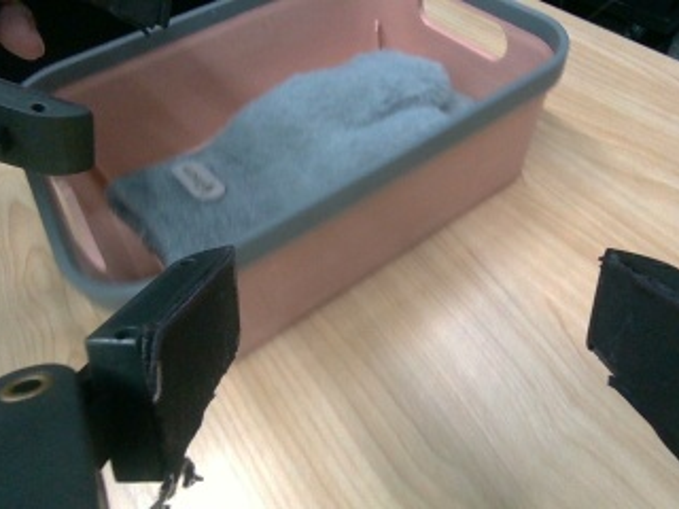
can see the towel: yes
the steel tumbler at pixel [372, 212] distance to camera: not in this picture
